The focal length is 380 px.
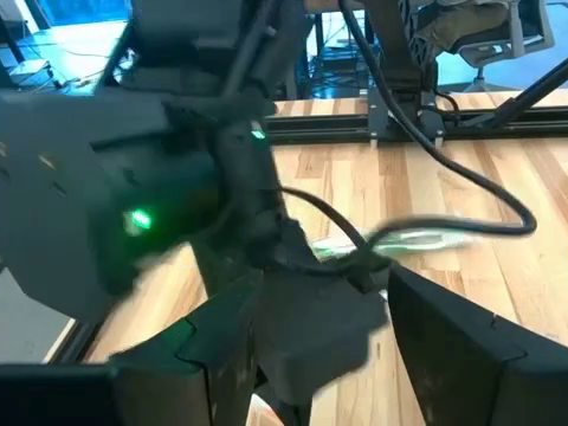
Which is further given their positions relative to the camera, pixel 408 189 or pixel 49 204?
pixel 408 189

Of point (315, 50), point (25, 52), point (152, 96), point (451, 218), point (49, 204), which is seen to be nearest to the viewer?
point (49, 204)

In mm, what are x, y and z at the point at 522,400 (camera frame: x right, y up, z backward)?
(34, -27, -53)

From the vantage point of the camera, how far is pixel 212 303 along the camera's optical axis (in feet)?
0.26

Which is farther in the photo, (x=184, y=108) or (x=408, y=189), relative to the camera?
(x=408, y=189)

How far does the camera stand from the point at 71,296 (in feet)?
0.44

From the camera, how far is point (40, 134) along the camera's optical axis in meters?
0.12

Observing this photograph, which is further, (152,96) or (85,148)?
(152,96)

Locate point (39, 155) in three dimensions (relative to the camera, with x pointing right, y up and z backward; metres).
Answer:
(-0.077, 0.018, -0.123)

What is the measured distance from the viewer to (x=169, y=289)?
18.57 inches

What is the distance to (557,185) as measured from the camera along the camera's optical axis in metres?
0.52

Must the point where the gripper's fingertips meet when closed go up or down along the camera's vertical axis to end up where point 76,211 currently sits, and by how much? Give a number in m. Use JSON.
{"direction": "up", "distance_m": 0.021}

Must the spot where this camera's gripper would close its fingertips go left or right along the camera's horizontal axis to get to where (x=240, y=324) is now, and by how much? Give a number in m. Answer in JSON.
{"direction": "left", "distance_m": 0.022}

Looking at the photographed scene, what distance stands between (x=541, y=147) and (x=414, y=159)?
19.9cm

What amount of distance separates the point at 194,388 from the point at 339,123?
70.2 cm

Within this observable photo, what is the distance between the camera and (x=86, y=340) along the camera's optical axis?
421 millimetres

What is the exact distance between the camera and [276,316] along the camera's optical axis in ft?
0.52

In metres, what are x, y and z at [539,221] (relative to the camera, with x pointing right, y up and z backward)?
(0.325, -0.011, -0.473)

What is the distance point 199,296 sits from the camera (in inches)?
18.00

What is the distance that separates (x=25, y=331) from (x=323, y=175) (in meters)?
1.55

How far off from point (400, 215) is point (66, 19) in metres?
5.86

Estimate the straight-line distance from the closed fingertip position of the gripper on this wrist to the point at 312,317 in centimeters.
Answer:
5.3

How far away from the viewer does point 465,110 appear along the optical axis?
2.227 feet

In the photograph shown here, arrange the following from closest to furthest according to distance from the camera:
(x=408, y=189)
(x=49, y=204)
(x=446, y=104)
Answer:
(x=49, y=204), (x=408, y=189), (x=446, y=104)

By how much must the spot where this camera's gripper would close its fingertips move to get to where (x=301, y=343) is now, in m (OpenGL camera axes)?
(-0.007, -0.031, -0.040)

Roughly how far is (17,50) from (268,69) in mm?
5066

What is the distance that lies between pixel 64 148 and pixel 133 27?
0.08 metres
